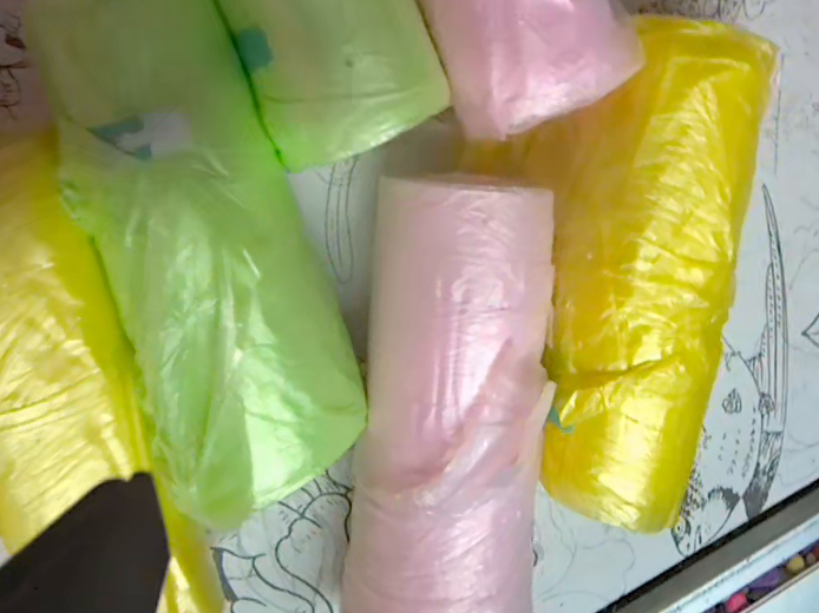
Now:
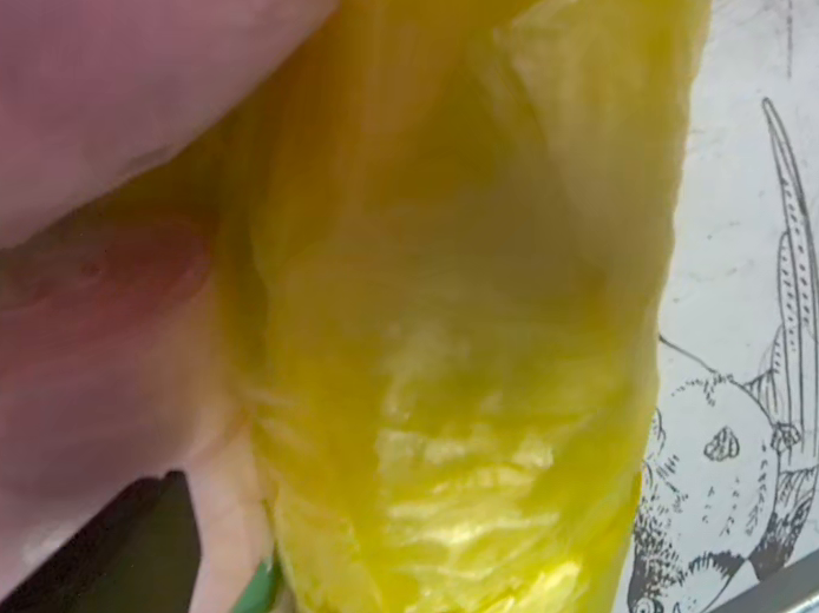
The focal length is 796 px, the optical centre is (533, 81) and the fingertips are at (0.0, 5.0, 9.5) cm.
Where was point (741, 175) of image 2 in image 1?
[752, 225]
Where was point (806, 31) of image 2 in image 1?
[783, 153]
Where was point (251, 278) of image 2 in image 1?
[580, 185]
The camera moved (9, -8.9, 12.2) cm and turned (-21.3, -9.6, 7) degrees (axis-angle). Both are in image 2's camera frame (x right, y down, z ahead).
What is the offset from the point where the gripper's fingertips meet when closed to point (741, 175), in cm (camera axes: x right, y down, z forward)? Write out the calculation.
Match in image 1: (752, 225)
Lens distortion: small
Corrected for the turn = (752, 225) rotated by (21.3, 9.6, -7) degrees = (906, -114)
Disparity in y = -114 - 175 = -289 px
Pixels from centre = -114 - 81 = -195 px
Depth = (focal length * move down - pixels from centre * move ahead) / disparity = (796 * (-8.9) - (-195) * 12.2) / (-289) = (-7084.4 - (-2379)) / (-289) = -4705.4 / (-289) = 16.3 cm
Right of the camera = (x - centre x) * depth / focal length = (741 - 533) * 16.3 / 796 = 4.3 cm
Down from the camera = (y - centre y) * depth / focal length = (175 - 81) * 16.3 / 796 = 1.9 cm
From the fingertips = (right, down, depth) - fingertips = (4.3, 1.9, 16.3) - (0.0, 5.0, 9.5) = (4.3, -3.1, 6.8) cm
Would closing now pinch that exact spot? no
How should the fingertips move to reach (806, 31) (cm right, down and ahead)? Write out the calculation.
Match in image 1: (783, 153)
Lens distortion: small
Corrected for the turn = (783, 153) rotated by (21.3, 9.6, -7) degrees = (945, -200)
Disparity in y = -200 - 31 = -231 px
Pixels from centre = -200 - 81 = -281 px
Depth = (focal length * move down - pixels from centre * move ahead) / disparity = (796 * (-8.9) - (-281) * 12.2) / (-231) = (-7084.4 - (-3428.2)) / (-231) = -3656.2 / (-231) = 15.8 cm
Right of the camera = (x - centre x) * depth / focal length = (806 - 533) * 15.8 / 796 = 5.4 cm
Down from the camera = (y - centre y) * depth / focal length = (31 - 81) * 15.8 / 796 = -1.0 cm
From the fingertips = (right, down, depth) - fingertips = (5.4, -1.0, 15.8) - (0.0, 5.0, 9.5) = (5.4, -6.0, 6.3) cm
Would closing now pinch that exact spot? no
